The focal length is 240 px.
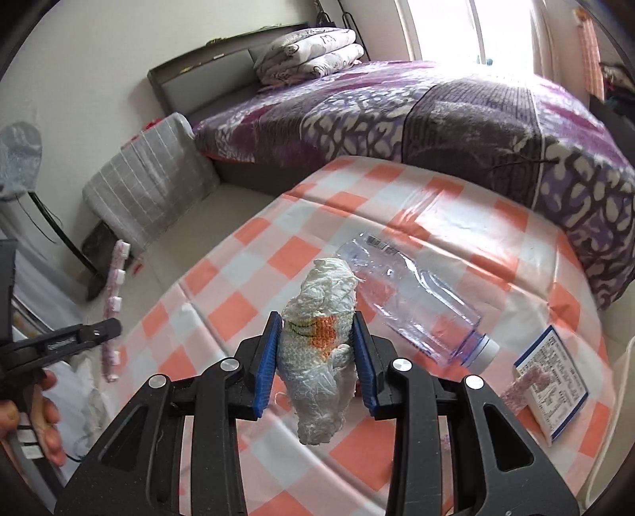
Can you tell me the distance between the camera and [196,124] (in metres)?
1.17

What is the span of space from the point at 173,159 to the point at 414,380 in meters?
1.34

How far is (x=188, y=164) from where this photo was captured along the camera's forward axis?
108.7 cm

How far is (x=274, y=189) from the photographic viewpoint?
2.992 feet

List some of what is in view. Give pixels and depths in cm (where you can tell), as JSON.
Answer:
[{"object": "empty clear plastic bottle", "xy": [413, 302]}, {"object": "purple strip", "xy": [113, 302], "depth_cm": 17.4}, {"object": "small printed box", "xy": [555, 383]}, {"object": "purple cover", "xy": [437, 107], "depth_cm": 35.9}]

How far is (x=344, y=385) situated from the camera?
9.3 centimetres

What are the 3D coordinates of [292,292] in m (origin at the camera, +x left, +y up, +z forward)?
(0.029, -0.039, 0.284)

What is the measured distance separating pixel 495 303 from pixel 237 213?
982mm

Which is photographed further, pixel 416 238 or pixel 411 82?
pixel 411 82

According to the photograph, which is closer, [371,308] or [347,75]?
[371,308]

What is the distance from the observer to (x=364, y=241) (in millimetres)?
247

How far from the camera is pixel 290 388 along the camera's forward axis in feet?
0.30

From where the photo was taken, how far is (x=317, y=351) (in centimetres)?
9.5

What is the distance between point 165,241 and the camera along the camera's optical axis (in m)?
1.05

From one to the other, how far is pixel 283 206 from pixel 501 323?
353mm

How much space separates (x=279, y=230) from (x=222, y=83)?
159.5 centimetres

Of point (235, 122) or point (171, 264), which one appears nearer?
point (235, 122)

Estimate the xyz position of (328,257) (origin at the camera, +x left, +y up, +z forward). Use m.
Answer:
(-0.013, 0.003, 0.304)
